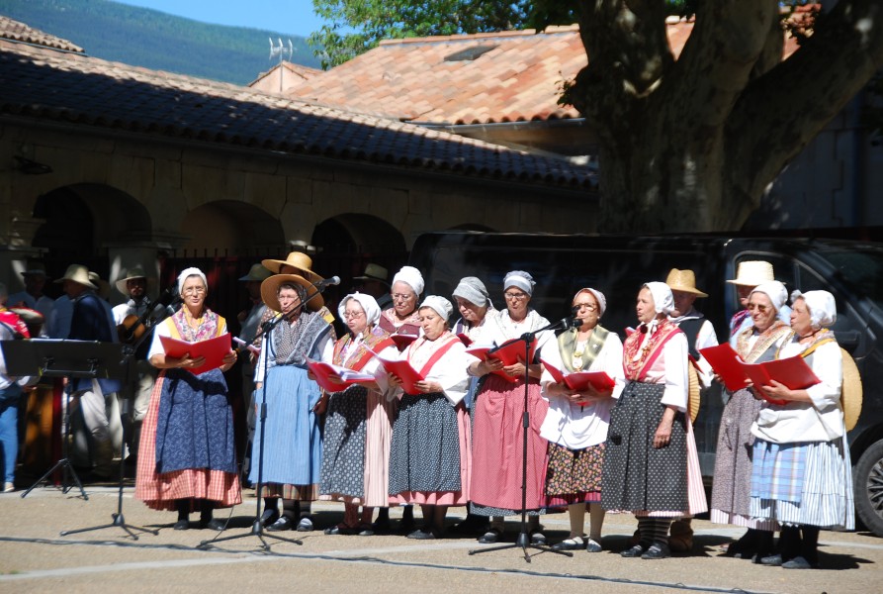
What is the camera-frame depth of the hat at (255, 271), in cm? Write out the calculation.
Edge pixels: (238, 279), (271, 272)
Physical span parallel to the image plane ~ 24.9 cm
Span in pixels = sqrt((271 - 238)**2 + (279 - 272)**2) = 34 px
Focal length ~ 3480 px
Depth = focal length * physical span / span in pixels = 3480 * 24.9 / 34 = 2548.6 cm
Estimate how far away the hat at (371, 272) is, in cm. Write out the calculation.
Edge pixels: (354, 277), (388, 280)
Physical span parallel to the image plane ~ 27.1 cm
Span in pixels = sqrt((388 - 354)**2 + (280 - 277)**2) = 34 px
Depth = focal length * physical span / span in pixels = 3480 * 27.1 / 34 = 2773.8 cm
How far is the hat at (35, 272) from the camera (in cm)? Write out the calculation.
Edge pixels: (21, 272), (46, 272)
Physical span parallel to the image plane ~ 20.9 cm
Span in pixels = 46 - 21 = 25 px
Depth = focal length * physical span / span in pixels = 3480 * 20.9 / 25 = 2909.3 cm
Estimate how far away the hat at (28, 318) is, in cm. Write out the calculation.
Edge pixels: (19, 307), (42, 334)
Physical span parallel to the image plane ~ 25.8 cm
Span in pixels = sqrt((42 - 19)**2 + (334 - 307)**2) = 35 px
Depth = focal length * physical span / span in pixels = 3480 * 25.8 / 35 = 2565.3 cm
